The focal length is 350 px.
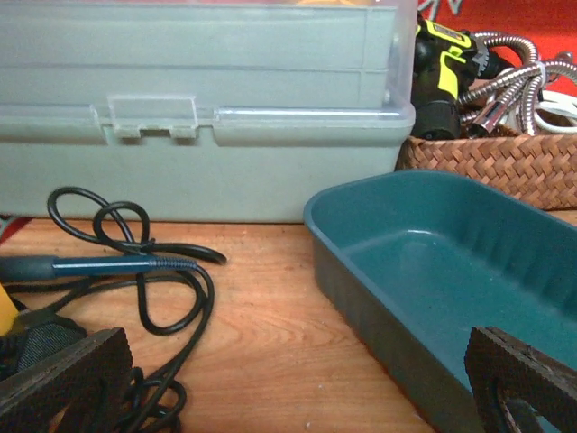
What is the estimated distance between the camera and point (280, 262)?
309mm

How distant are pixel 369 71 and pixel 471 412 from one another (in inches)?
9.31

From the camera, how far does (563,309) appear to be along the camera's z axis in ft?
0.813

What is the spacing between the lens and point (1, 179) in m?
0.330

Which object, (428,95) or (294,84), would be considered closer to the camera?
(294,84)

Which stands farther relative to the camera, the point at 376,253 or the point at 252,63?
the point at 376,253

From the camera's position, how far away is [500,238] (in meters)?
0.283

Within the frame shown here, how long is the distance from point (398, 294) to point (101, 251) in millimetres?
263

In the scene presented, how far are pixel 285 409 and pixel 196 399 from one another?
52 mm

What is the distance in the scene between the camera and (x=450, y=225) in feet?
1.056

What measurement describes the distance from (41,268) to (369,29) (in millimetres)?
290

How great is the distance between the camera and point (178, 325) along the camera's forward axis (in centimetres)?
24.1

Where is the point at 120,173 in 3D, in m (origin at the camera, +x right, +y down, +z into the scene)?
(-0.160, -0.043, 0.320)

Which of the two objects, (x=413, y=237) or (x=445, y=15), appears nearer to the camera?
(x=413, y=237)

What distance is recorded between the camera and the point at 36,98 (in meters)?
0.287

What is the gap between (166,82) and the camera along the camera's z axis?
280 millimetres

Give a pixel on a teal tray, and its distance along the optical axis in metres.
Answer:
[433, 262], 0.305 metres

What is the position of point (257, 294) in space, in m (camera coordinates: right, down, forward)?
(-0.029, 0.057, 0.275)
